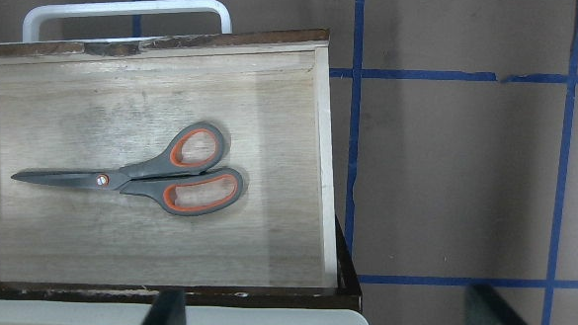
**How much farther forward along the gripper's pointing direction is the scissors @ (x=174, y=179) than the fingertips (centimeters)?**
About 23.7 centimeters.

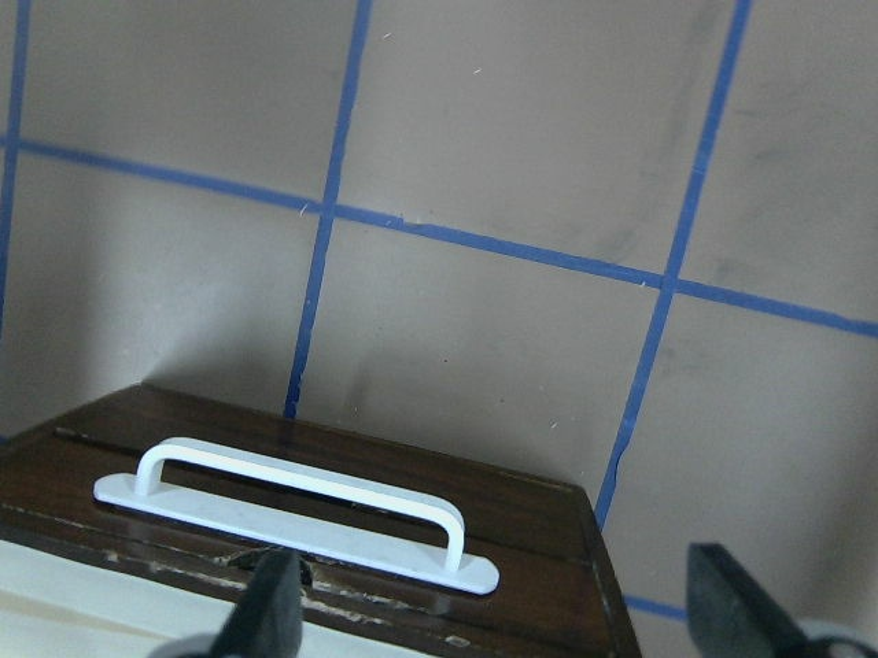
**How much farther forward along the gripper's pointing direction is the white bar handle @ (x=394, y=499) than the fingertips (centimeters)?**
About 15.0 centimeters.

